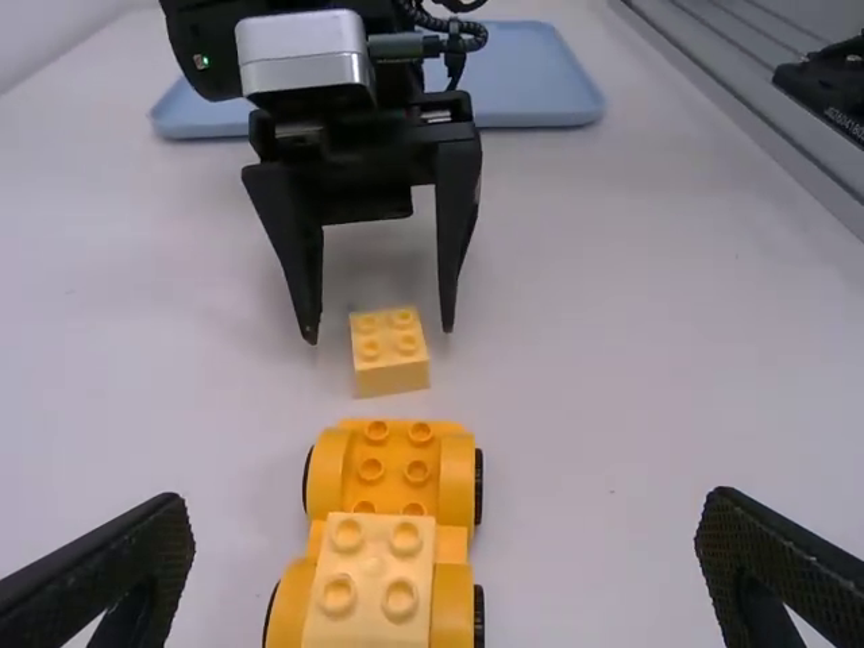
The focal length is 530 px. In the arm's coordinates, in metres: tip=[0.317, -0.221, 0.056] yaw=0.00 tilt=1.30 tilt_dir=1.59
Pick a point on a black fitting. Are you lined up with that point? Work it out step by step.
Black fitting: pixel (828, 92)
Going straight down, the gripper lands at: (463, 634)
Error right in the picture ≈ 0.259 m
Error up in the picture ≈ 0.322 m
Picture right, in the arm's axes = (cos(yaw), sin(yaw)) = (cos(0.00), sin(0.00)) = (1.000, 0.000)
Picture up, in the arm's axes = (-sin(yaw), cos(yaw)) = (0.000, 1.000)
Move = error right × picture right + error up × picture up = 0.259 × (1.000, 0.000) + 0.322 × (0.000, 1.000) = (0.259, 0.322) m
Goal = tip + move = (0.317, -0.221) + (0.259, 0.322) = (0.576, 0.101) m
Length of the move = √(0.259² + 0.322²) = 0.413 m
Lined up (within 0.02 m)? 0.413 ≥ 0.02, so no
